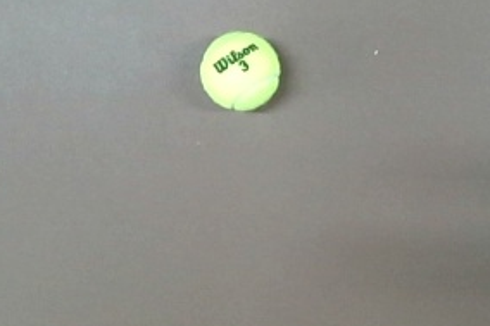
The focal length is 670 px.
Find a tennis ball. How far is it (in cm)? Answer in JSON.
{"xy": [238, 69], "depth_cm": 55.9}
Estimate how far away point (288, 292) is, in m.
0.63
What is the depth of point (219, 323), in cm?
63.7
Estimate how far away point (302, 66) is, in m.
0.62
